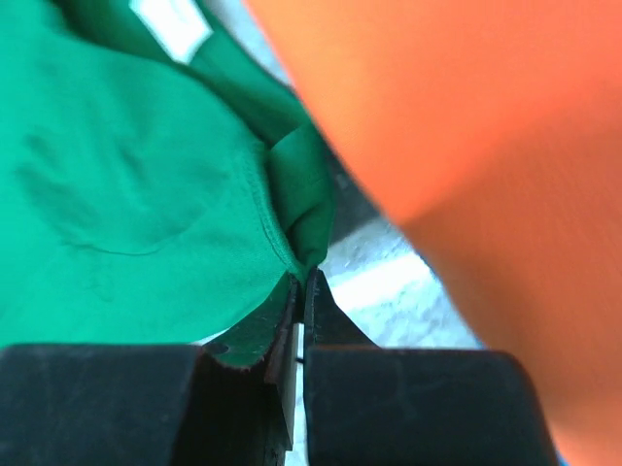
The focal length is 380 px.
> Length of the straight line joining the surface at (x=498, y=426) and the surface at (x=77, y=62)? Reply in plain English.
I'd say 23.4 cm.
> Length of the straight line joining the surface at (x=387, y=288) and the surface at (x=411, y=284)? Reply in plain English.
I'd say 1.2 cm.
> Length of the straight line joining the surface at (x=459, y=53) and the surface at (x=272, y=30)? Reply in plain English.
I'd say 5.6 cm.
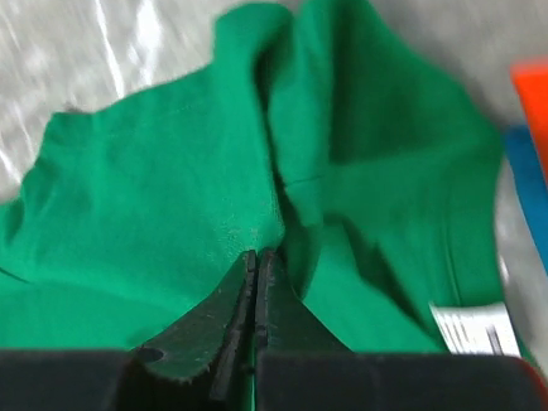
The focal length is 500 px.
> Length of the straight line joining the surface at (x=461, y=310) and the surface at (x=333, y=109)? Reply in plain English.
I'd say 9.6 cm.
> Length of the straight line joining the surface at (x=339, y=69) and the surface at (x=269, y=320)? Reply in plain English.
I'd say 12.0 cm.
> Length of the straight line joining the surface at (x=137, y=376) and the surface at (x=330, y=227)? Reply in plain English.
I'd say 17.4 cm.
